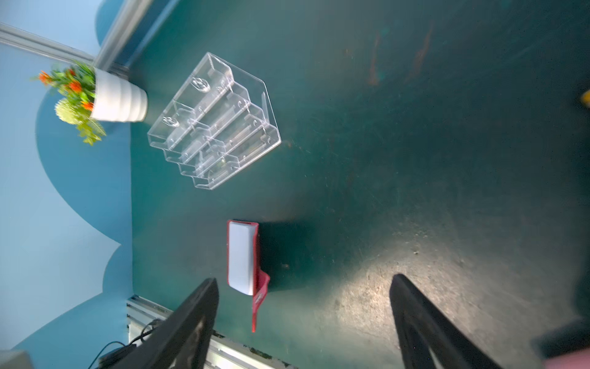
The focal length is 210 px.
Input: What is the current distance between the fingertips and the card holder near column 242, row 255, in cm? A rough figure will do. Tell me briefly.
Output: approx 25 centimetres
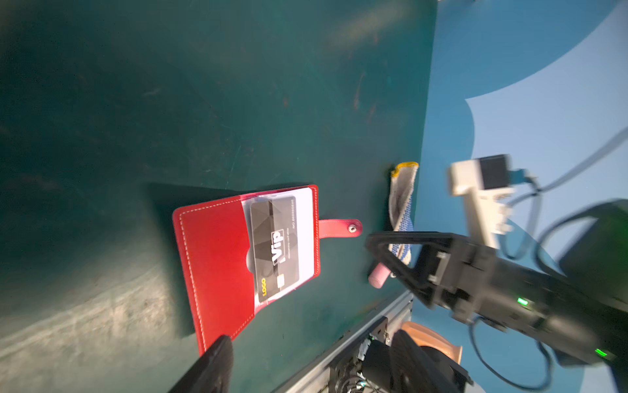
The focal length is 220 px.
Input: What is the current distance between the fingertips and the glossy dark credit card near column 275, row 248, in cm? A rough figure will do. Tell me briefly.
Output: approx 11 centimetres
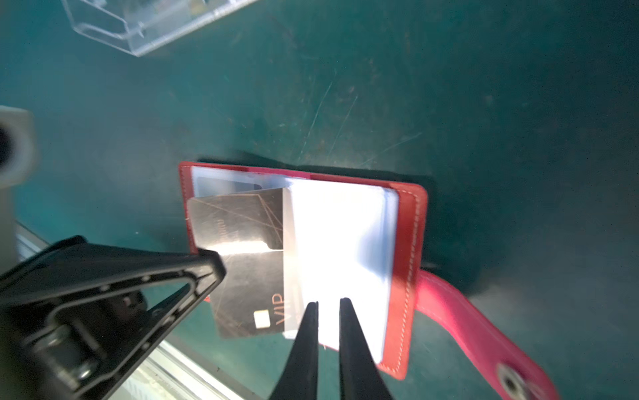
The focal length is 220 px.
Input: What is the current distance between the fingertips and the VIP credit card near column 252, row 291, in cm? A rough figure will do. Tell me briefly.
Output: approx 5 centimetres
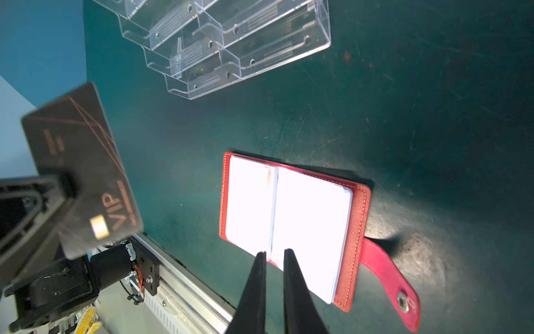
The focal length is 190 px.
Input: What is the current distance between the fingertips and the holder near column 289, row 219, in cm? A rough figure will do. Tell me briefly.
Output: approx 9 centimetres
